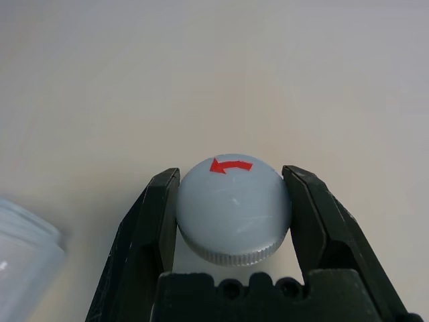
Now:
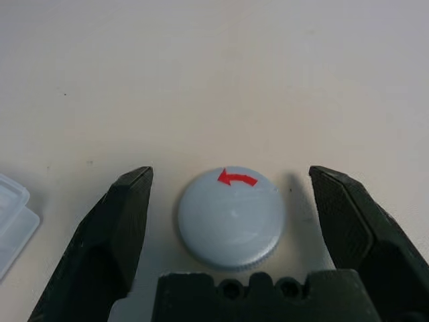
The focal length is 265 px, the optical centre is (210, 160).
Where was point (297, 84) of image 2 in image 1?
[292, 132]
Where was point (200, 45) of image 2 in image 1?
[206, 92]
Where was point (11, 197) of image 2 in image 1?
[40, 233]
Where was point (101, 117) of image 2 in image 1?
[118, 158]
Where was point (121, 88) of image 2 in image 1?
[136, 131]
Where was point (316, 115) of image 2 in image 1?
[309, 162]
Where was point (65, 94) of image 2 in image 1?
[86, 135]
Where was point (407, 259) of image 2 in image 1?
on the gripper
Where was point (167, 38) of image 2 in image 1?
[177, 83]
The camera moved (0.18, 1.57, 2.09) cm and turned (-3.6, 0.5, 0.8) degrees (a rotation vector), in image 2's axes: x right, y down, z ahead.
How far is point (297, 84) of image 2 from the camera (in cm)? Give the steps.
Match in image 1: (292, 132)
Lens distortion: small
Corrected for the turn = (292, 132) rotated by (3.6, -0.5, -0.8) degrees = (290, 114)
Parallax in y = 114 - 84 = 30 px
Pixels from centre = 114 - 160 = -46 px
Depth = (focal length * move down - pixels from centre * move ahead) / parallax = (265 * 1.57 - (-46) * 2.09) / 30 = (416.05 - (-96.14)) / 30 = 512.19 / 30 = 17.1 cm
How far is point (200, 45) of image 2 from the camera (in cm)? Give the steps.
Match in image 1: (206, 92)
Lens distortion: small
Corrected for the turn = (206, 92) rotated by (3.6, -0.5, -0.8) degrees = (203, 74)
Parallax in y = 74 - 45 = 29 px
Pixels from centre = 74 - 160 = -86 px
Depth = (focal length * move down - pixels from centre * move ahead) / parallax = (265 * 1.57 - (-86) * 2.09) / 29 = (416.05 - (-179.74)) / 29 = 595.79 / 29 = 20.5 cm
